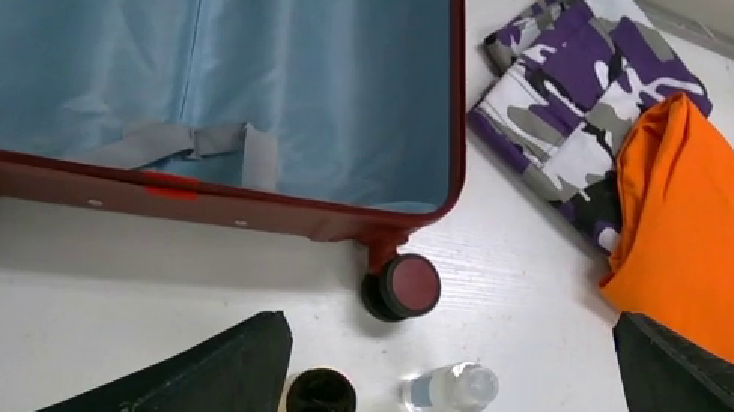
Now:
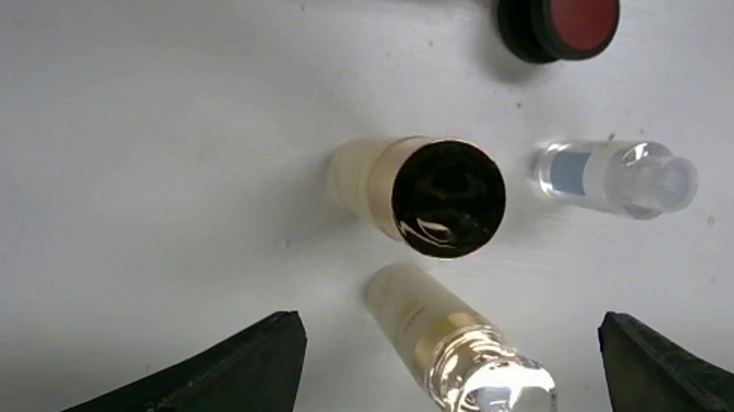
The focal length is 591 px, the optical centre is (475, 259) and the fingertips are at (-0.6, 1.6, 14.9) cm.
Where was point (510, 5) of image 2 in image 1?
[367, 287]
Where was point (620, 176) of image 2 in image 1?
[450, 387]
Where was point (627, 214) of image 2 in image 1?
out of view
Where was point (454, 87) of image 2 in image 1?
[335, 344]
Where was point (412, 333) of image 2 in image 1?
out of view
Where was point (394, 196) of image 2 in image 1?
[286, 407]
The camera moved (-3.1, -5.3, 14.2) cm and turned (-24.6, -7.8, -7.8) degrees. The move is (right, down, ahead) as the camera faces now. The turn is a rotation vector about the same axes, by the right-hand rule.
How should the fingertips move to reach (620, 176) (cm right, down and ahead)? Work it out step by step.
In image 1: (450, 387)
Lens distortion: small
With the camera's turn undone = (450, 387) rotated by (24.6, 7.8, 7.8) degrees = (532, 131)
Shift in x = 532 - 620 = -88 px
Pixels from centre = 532 - 475 = 57 px
Depth = (focal length * move right - pixels from centre * move ahead) / shift = (591 * (-3.1) - 57 * 14.2) / (-88) = (-1832.1 - 809.4) / (-88) = -2641.5 / (-88) = 30.0 cm
Right of the camera = (x - centre x) * depth / focal length = (620 - 475) * 30.0 / 591 = 7.4 cm
Down from the camera = (y - centre y) * depth / focal length = (176 - 259) * 30.0 / 591 = -4.2 cm
From the fingertips = (right, down, depth) - fingertips = (7.4, -4.2, 30.0) - (-0.6, 1.6, 14.9) = (8.0, -5.8, 15.1) cm
Between the fingers? no
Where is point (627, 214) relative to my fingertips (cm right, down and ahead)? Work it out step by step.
In image 1: out of view, so can't triangulate
Estimated depth: about 30.6 cm
Right of the camera = (x - centre x) * depth / focal length = (627 - 475) * 30.6 / 591 = 7.9 cm
Down from the camera = (y - centre y) * depth / focal length = (214 - 259) * 30.6 / 591 = -2.3 cm
From the fingertips = (right, down, depth) - fingertips = (7.9, -2.3, 30.6) - (-0.6, 1.6, 14.9) = (8.5, -3.9, 15.7) cm
Between the fingers? no
